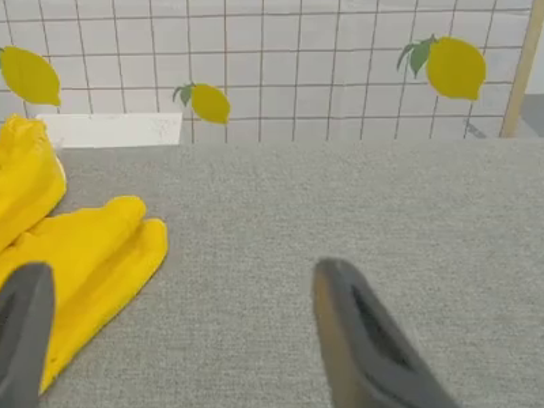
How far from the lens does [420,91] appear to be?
0.97 m

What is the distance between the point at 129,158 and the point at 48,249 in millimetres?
139

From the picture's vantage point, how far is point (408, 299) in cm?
31.0

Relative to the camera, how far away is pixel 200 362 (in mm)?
270

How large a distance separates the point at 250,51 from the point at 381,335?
2.801 feet

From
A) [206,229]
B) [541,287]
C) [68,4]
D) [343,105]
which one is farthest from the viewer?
[343,105]

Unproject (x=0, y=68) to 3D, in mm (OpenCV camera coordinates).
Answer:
(-381, -195, 898)

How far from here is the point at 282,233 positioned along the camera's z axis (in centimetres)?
34.9

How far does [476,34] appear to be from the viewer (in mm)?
929

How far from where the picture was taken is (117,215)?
1.037 feet

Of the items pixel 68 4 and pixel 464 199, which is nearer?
pixel 464 199

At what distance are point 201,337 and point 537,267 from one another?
0.17 metres

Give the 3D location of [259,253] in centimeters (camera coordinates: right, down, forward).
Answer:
(-0.7, 2.4, 33.4)

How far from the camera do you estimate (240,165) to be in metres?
0.42

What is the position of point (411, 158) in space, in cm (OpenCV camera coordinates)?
(8.4, -2.8, 43.2)

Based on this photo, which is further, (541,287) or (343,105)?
(343,105)

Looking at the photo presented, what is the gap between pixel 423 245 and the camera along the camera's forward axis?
0.35 meters

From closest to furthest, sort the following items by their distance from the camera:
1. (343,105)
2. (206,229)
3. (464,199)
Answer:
1. (206,229)
2. (464,199)
3. (343,105)

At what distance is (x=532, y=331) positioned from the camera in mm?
297

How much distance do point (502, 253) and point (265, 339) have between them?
131 millimetres

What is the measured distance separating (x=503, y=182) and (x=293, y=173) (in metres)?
0.12

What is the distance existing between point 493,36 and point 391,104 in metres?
0.15

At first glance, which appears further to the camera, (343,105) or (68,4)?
(343,105)
